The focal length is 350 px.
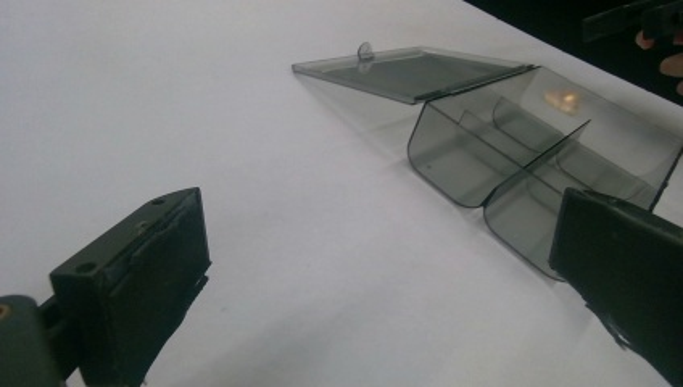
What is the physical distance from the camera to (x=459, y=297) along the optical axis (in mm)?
167

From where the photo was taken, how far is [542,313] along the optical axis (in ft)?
0.56

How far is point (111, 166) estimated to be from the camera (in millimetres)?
173

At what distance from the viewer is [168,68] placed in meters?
0.25

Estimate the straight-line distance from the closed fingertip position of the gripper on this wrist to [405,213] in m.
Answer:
0.09

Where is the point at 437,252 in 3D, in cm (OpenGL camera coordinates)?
(5.0, -3.1, -18.4)

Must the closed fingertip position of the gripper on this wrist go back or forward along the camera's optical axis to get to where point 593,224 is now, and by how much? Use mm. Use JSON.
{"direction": "back", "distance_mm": 35}

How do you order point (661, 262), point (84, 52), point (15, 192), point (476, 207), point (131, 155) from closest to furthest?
point (661, 262) < point (15, 192) < point (131, 155) < point (476, 207) < point (84, 52)

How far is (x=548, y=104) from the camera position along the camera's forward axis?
315 mm

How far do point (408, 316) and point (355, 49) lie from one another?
0.29 metres

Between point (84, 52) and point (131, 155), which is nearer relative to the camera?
point (131, 155)

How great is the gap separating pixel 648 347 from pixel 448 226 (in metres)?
0.14

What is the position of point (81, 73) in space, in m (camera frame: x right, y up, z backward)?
(-0.167, 0.077, -0.222)

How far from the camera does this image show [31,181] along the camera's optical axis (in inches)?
6.14

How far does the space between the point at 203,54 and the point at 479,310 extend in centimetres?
26.6

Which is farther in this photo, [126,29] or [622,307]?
[126,29]

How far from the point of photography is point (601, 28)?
0.36 m

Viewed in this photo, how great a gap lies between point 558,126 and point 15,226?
381mm

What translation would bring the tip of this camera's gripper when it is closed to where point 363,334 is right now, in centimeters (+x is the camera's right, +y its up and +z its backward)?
(-0.1, -5.5, -3.0)

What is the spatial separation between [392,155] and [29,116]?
20.8cm

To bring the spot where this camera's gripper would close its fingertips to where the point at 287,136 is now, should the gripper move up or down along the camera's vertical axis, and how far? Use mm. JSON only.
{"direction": "up", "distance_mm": 39}

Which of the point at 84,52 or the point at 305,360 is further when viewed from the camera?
the point at 84,52

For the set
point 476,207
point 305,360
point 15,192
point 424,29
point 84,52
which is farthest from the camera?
point 424,29

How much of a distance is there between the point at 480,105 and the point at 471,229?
11.5 centimetres

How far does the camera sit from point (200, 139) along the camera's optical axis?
0.20 m

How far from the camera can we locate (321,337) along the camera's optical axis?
0.14 m

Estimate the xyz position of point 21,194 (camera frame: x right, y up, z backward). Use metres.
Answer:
(-0.138, 0.000, -0.150)
